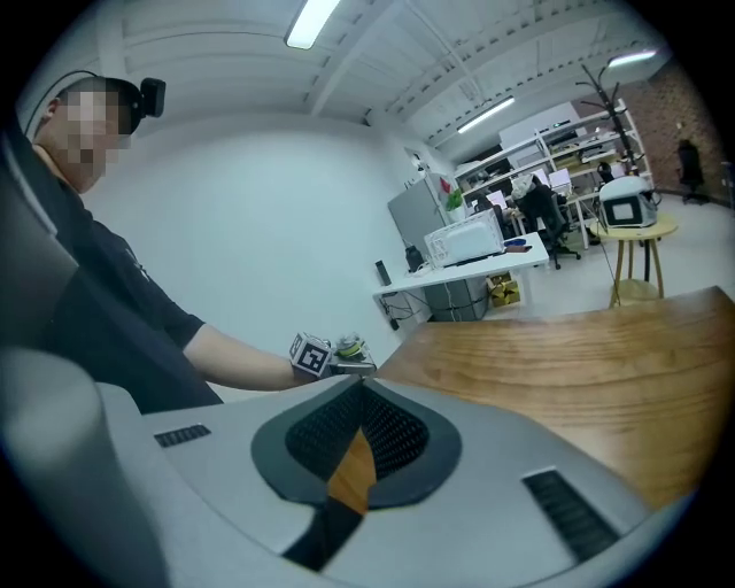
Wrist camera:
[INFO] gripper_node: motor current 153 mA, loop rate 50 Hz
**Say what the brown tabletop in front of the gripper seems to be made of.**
It seems to be made of wood, with a visible grain.

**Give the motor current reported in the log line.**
153 mA

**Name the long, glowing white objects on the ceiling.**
Fluorescent-style light fixtures.

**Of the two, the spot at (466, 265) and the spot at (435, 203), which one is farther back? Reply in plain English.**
The spot at (435, 203) is the more distant one.

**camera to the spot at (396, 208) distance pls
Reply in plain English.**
I'd estimate 163.4 cm.

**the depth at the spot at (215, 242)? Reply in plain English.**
Its depth is about 81.3 cm.

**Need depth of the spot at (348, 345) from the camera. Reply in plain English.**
About 40.5 cm from the camera.

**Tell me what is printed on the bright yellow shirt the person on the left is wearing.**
The person's shirt is not bright yellow; it is a dark, nearly black color.

